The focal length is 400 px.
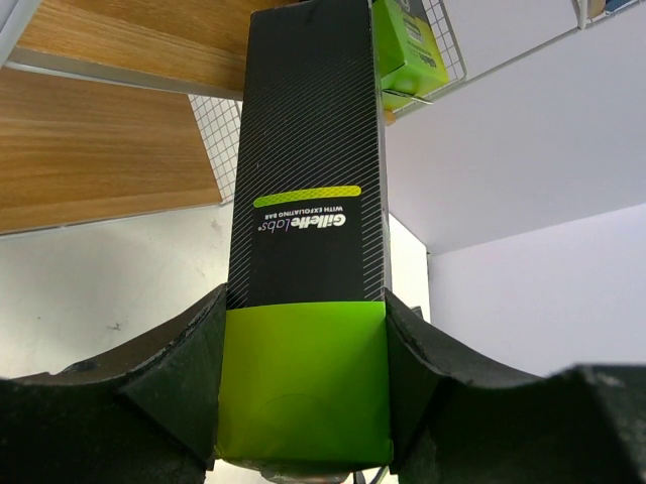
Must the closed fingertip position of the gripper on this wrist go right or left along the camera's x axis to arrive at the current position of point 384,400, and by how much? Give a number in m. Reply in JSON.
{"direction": "right", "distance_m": 0.022}

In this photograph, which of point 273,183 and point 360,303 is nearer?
point 360,303

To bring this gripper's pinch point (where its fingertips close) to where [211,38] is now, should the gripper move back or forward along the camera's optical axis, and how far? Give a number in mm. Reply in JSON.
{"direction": "forward", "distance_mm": 44}

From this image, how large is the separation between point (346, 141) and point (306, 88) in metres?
0.03

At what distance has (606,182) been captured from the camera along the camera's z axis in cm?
75.3

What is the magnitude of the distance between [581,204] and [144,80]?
0.90m

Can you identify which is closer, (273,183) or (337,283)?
(337,283)

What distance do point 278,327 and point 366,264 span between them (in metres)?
0.03

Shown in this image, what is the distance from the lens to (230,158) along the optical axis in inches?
20.58

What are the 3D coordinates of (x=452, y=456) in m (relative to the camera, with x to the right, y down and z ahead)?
(0.021, 0.034, 0.063)

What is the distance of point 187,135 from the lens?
478 mm

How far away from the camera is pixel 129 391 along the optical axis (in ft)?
0.21

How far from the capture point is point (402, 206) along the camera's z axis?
2.893ft

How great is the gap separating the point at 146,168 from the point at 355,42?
33.2cm

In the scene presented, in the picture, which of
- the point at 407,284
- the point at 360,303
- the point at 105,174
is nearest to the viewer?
the point at 360,303

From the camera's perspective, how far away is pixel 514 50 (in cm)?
29.9

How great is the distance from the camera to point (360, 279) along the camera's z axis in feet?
0.39

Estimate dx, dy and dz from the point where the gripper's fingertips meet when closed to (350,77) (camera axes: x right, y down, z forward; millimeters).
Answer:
(16, -82, 2)

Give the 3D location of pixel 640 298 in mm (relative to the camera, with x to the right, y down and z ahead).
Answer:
(611, 100, 749)

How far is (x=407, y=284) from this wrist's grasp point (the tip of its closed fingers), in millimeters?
762

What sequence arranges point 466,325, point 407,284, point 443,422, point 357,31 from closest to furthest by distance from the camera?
point 443,422 → point 357,31 → point 407,284 → point 466,325

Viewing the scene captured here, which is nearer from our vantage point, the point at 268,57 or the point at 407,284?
the point at 268,57

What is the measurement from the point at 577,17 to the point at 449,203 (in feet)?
1.99

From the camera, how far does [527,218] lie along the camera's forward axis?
88.2 cm

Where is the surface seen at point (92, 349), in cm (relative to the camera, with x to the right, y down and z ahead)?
(-20.1, 9.1, 34.6)

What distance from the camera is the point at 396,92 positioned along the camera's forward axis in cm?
29.2

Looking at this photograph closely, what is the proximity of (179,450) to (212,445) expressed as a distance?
0.03 m
